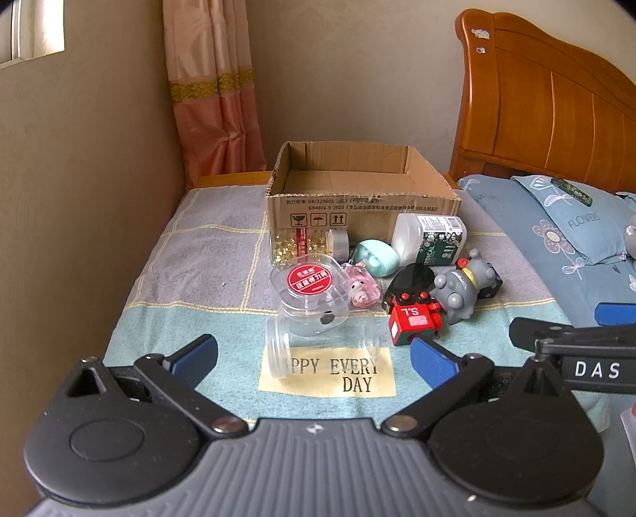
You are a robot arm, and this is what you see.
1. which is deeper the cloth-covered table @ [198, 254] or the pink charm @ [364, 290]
The cloth-covered table
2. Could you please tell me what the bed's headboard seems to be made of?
Wood, by the look of it.
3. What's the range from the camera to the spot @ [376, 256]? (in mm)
344 millimeters
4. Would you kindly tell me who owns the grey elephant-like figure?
Sorry, the photo can't show that.
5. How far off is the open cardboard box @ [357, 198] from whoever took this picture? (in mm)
341 millimeters
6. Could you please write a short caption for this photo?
A robotic gripper faces an open box, containers and small toys beside a bed.
